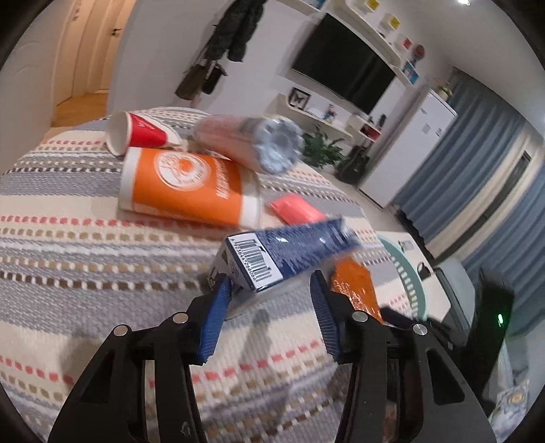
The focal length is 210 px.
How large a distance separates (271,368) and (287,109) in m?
1.975

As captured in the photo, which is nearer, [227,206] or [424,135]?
[227,206]

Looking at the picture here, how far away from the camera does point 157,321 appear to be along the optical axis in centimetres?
11.7

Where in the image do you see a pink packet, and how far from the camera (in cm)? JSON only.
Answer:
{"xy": [296, 211], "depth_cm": 23.7}

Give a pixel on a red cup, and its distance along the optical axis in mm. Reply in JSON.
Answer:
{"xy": [136, 133], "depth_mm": 173}

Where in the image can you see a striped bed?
(85, 259)

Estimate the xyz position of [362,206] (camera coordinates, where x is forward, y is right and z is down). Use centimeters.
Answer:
(234.3, 107.1, -23.1)

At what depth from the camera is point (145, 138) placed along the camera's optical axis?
0.185m

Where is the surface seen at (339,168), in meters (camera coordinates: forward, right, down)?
(2.511, 0.851, -0.726)

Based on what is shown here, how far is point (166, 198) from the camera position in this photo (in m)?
0.142

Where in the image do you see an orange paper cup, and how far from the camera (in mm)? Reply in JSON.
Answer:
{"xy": [187, 187], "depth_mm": 149}

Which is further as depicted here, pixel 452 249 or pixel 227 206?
pixel 452 249

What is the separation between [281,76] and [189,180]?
1773mm

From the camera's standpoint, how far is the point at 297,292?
0.191 m

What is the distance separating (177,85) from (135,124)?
1.515 m

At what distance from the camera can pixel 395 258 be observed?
535 mm

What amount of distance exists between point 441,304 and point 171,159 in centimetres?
154.3

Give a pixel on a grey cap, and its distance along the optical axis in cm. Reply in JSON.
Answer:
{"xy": [279, 145], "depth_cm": 15.9}

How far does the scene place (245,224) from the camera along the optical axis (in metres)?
0.175

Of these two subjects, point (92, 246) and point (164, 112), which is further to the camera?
point (164, 112)

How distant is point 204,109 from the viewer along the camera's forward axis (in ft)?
4.808

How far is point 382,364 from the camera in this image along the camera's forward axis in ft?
0.166
